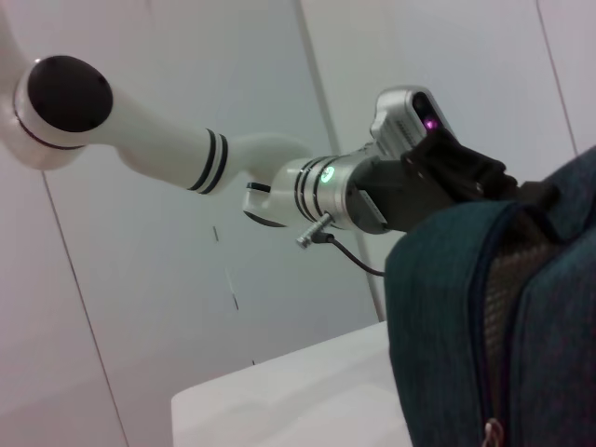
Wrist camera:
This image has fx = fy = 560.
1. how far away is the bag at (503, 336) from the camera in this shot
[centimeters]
Roughly 19.6 centimeters
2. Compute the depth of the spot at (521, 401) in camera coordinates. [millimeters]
Roughly 189 millimeters
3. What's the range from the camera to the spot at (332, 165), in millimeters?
Roughly 421 millimeters
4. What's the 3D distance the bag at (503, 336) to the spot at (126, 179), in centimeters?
Roughly 128.6 centimeters
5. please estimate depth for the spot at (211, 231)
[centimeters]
Roughly 140.4 centimeters
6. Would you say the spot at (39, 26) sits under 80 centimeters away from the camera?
Nope
